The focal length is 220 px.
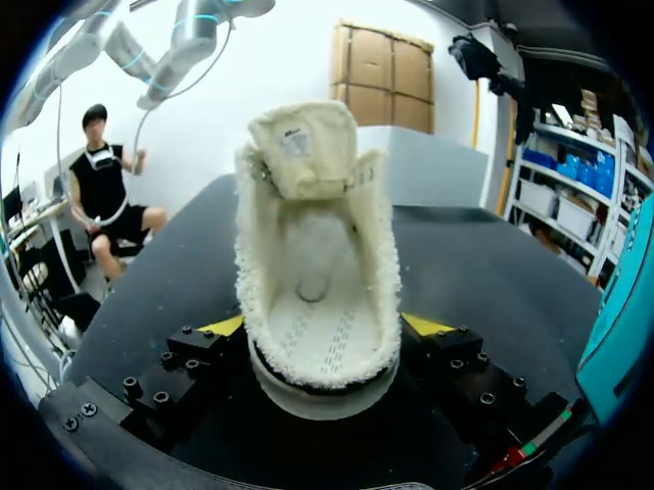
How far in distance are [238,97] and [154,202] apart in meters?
1.063

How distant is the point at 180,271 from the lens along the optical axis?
16.8cm

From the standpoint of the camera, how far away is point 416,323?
0.304 feet

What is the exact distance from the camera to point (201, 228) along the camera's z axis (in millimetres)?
254

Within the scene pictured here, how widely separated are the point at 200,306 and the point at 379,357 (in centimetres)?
12.8

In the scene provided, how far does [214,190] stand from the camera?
1.443 ft

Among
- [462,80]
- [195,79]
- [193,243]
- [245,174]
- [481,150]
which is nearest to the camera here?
[245,174]

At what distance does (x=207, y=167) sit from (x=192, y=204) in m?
1.270

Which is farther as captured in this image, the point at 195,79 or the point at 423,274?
the point at 195,79

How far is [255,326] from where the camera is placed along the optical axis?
2.81 inches

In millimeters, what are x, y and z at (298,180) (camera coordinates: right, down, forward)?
(-17, -36, 122)

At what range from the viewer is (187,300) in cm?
13.6

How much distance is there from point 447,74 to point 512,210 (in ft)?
5.016

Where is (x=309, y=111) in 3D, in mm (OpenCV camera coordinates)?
(-11, -76, 110)

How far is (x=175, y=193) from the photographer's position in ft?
4.463

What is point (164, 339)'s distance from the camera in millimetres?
100

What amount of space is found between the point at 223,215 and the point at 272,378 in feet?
0.914

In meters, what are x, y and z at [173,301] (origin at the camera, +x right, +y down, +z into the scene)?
(-0.119, 0.046, 0.132)

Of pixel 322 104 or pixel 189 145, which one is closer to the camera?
pixel 322 104

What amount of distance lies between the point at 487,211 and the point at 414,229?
1.031 feet

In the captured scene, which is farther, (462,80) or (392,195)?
(462,80)

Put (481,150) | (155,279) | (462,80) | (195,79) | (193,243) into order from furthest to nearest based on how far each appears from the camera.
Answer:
(481,150), (462,80), (195,79), (193,243), (155,279)

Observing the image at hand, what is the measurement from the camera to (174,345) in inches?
2.41
